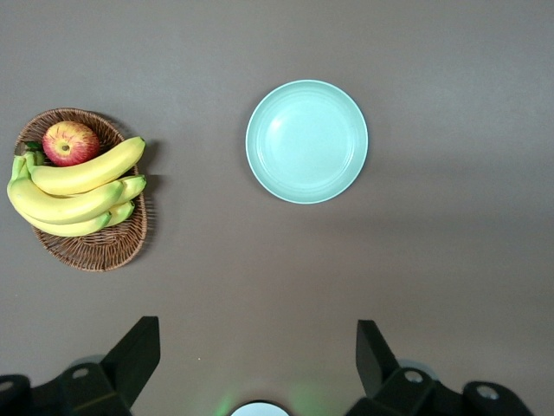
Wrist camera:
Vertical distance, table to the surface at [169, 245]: 0.0 cm
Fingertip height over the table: 43.6 cm
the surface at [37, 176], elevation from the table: 8.7 cm
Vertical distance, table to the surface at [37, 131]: 3.1 cm
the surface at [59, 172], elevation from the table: 8.7 cm
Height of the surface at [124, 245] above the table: 1.7 cm
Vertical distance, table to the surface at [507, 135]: 0.0 cm
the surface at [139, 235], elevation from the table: 3.0 cm
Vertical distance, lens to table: 57.9 cm
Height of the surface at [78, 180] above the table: 9.2 cm
